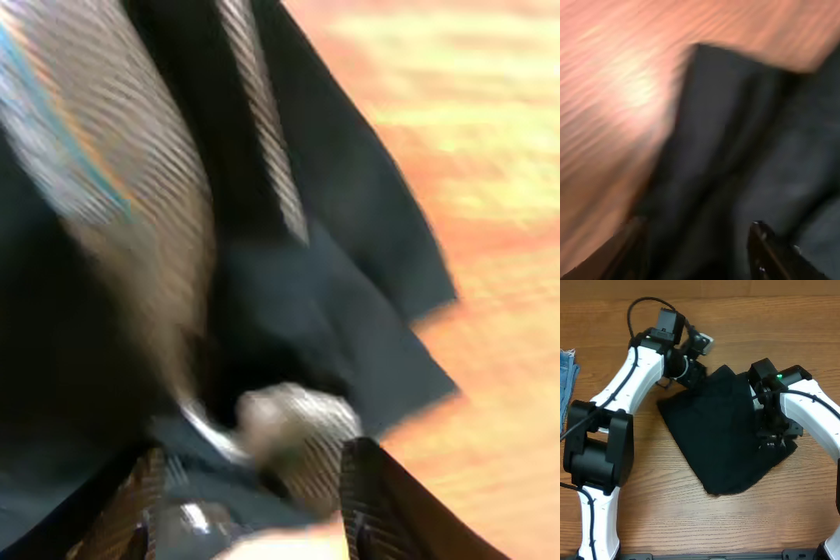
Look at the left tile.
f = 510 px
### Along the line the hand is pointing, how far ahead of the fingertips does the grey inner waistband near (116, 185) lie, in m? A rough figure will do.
~0.05 m

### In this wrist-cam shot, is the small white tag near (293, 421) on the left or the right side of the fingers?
right

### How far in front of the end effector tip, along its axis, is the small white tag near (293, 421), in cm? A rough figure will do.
~4 cm

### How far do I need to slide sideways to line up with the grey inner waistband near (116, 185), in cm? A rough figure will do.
3 cm to the left

